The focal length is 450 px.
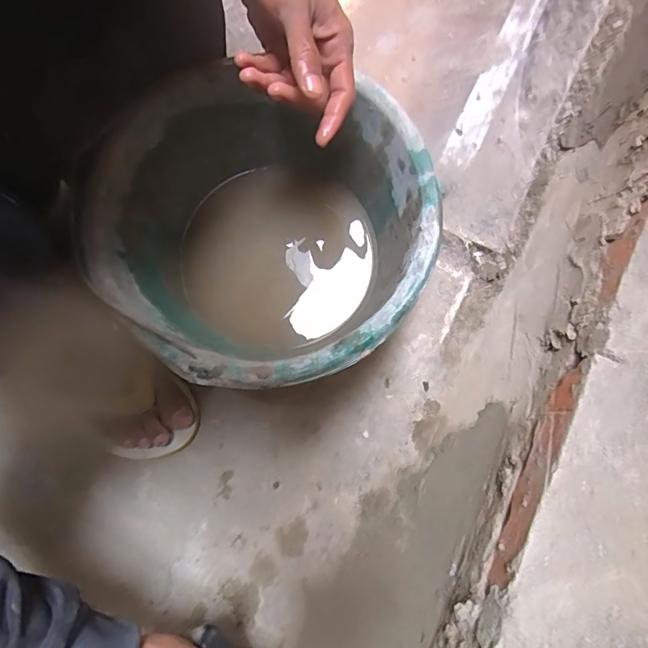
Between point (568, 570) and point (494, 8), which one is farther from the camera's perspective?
point (494, 8)

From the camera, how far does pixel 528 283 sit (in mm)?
457

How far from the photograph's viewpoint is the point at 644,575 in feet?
0.950

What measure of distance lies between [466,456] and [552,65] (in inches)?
18.98

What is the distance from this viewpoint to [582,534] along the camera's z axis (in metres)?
0.297

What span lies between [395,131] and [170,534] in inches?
16.91

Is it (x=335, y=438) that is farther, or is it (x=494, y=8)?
(x=494, y=8)

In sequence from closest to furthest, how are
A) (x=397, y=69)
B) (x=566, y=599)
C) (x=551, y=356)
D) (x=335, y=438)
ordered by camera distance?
(x=566, y=599) < (x=551, y=356) < (x=335, y=438) < (x=397, y=69)

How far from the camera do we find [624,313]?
331 millimetres

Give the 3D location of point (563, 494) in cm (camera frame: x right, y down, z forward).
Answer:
(16.3, 11.6, 30.3)

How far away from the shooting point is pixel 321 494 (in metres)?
0.442

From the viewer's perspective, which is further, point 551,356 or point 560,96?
point 560,96

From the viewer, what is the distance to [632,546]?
0.971ft

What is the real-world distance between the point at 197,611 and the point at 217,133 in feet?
1.505

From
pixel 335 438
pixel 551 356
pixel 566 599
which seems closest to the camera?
pixel 566 599

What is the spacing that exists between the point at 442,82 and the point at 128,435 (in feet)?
1.701

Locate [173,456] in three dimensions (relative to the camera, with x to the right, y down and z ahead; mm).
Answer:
(-156, 138, 463)

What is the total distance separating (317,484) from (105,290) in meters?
0.267

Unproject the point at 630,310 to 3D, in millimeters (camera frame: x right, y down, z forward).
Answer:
(227, -10, 330)

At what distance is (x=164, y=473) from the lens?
0.461 metres

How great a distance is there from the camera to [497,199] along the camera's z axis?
19.20 inches

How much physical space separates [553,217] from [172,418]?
1.483ft

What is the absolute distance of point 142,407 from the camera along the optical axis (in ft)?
1.437
